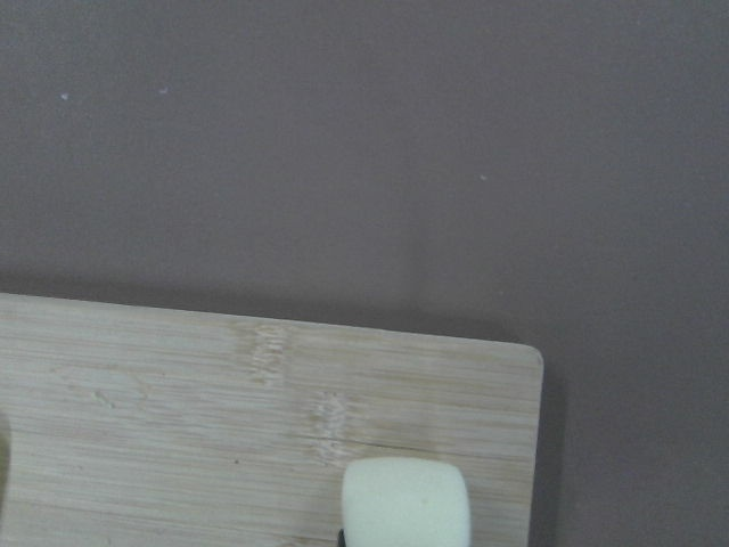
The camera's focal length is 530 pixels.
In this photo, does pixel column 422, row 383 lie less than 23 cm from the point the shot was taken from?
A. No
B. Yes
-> B
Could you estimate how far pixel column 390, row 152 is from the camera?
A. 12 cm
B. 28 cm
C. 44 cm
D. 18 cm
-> D
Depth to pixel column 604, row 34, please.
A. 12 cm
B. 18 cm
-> B
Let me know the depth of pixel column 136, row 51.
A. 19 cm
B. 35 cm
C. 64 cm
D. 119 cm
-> A
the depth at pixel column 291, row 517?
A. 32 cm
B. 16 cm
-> B
